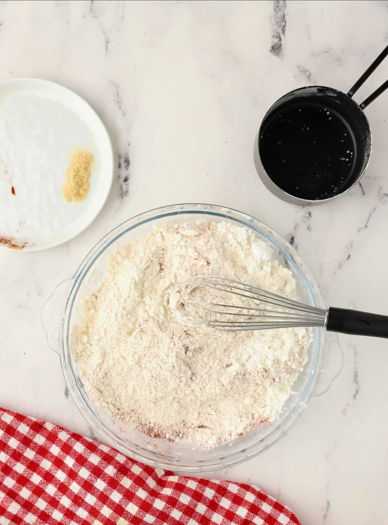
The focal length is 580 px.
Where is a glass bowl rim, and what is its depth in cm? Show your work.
Position in the image: (88, 266)
Edge pixels: (151, 466), (227, 207)
Size in the image = sqrt((227 - 151)^2 + (466 - 207)^2) = 270 px
Real size: about 23.9 cm
Distance from the camera = focal length * real size / size in the image = 580 * 23.9 / 270 = 51.3 cm
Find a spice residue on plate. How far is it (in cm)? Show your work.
Position in the image: (78, 176)
Edge pixels: (71, 201), (84, 150)
Size in the image = sqrt((84 - 71)^2 + (201 - 150)^2) = 53 px
Real size: about 4.9 cm
Distance from the camera = focal length * real size / size in the image = 580 * 4.9 / 53 = 53.6 cm
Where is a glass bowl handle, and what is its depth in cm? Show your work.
Position in the image: (54, 313)
Edge pixels: (50, 347), (62, 281)
Size in the image = sqrt((62 - 50)^2 + (347 - 281)^2) = 67 px
Real size: about 6.1 cm
Distance from the camera = focal length * real size / size in the image = 580 * 6.1 / 67 = 52.8 cm
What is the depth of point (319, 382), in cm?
52.4
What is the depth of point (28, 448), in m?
0.530
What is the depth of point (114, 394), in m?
0.495
